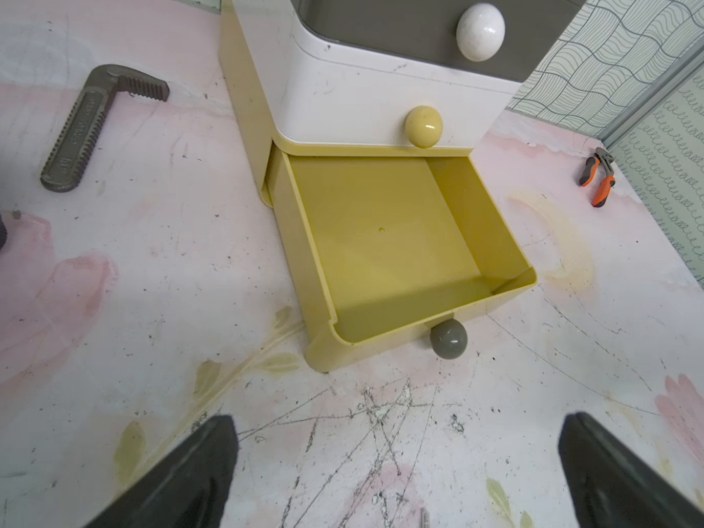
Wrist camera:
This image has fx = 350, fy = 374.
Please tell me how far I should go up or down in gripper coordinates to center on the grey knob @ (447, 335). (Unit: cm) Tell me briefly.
It's 9 cm down.

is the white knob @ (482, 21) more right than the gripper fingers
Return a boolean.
True

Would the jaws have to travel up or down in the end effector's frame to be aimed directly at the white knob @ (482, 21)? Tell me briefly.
You'd move up.

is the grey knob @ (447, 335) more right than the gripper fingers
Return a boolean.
True

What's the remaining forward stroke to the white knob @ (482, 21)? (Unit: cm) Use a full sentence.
The approach depth from the fingertips to the white knob @ (482, 21) is about 17 cm.

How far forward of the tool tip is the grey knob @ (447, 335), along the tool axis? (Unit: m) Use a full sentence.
The forward distance from the fingertips along the gripper's axis to the grey knob @ (447, 335) is 0.14 m.

